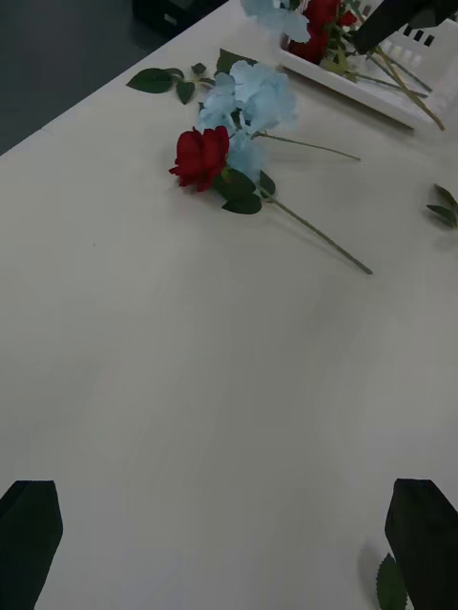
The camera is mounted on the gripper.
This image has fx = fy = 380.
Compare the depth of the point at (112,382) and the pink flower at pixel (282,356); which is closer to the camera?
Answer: I can't find the pink flower in this picture.
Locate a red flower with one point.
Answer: (199,158)
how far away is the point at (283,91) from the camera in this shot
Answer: Approximately 20.0 in.
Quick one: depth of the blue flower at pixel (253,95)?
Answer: Approximately 19.5 in.
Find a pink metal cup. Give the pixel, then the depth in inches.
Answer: I can't see the pink metal cup here.
